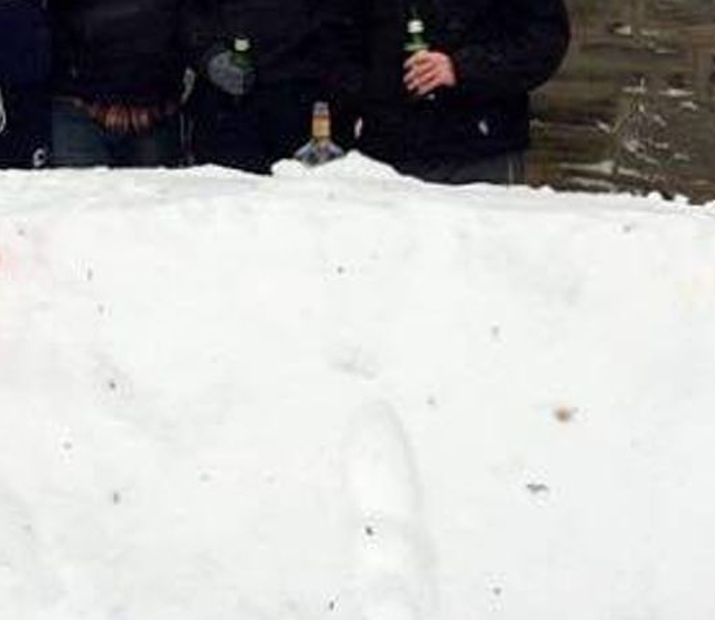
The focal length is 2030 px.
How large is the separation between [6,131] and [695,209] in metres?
2.36

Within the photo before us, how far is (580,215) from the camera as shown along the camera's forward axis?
13.2ft

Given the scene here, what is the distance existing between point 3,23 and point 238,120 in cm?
71

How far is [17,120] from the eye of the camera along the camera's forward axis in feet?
19.2

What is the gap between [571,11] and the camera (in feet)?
24.9

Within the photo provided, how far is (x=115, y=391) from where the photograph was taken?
374 centimetres

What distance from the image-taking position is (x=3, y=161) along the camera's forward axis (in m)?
5.86

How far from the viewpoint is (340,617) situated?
3.55 m

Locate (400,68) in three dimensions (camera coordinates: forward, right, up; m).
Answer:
(5.61, 0.12, 0.67)

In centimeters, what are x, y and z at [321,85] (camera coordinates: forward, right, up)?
(579, -10, 64)

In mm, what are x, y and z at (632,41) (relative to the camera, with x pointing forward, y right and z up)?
(7425, 1008, 983)

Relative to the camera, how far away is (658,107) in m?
7.39

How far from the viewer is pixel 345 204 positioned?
13.1ft

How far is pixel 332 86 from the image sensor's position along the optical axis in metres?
5.76
